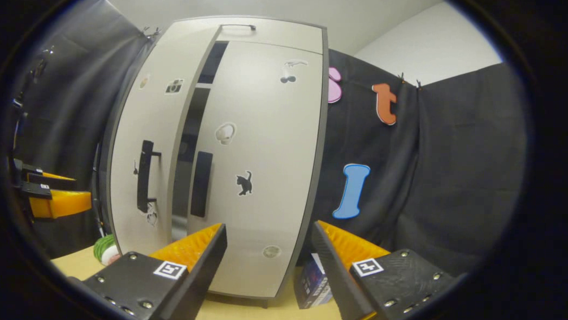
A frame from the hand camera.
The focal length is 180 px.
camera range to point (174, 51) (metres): 0.297
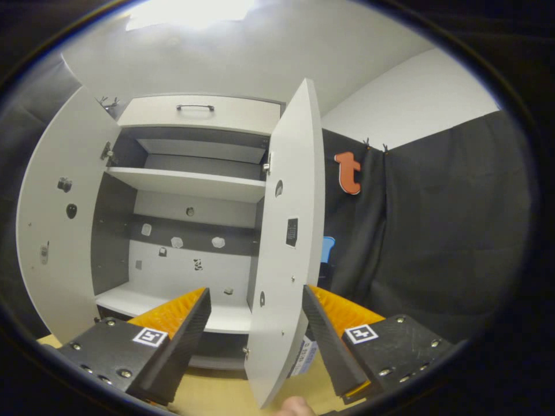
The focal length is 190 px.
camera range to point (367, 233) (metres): 0.979
